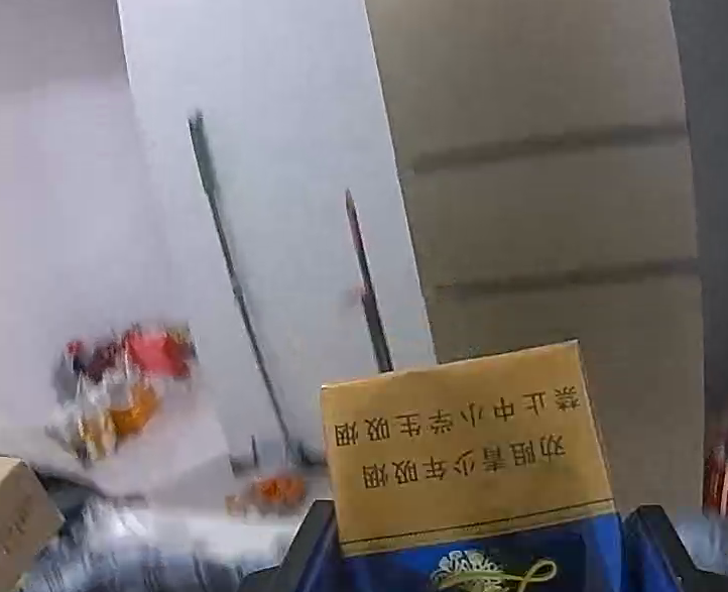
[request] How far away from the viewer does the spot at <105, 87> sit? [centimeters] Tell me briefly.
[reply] The depth of the spot at <105, 87> is 316.2 cm.
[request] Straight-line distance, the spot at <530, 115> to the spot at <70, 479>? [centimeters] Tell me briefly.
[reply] As the crow flies, the spot at <530, 115> to the spot at <70, 479> is 88.1 cm.
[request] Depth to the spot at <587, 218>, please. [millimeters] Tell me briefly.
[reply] From the viewpoint of this photo, the spot at <587, 218> is 1032 mm away.
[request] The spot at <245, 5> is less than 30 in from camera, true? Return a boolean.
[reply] false
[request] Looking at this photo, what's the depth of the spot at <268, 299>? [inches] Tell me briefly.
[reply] The camera sees the spot at <268, 299> at a depth of 73.0 in.
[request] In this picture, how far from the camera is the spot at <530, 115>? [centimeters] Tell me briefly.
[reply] The spot at <530, 115> sits 100.6 cm from the camera.
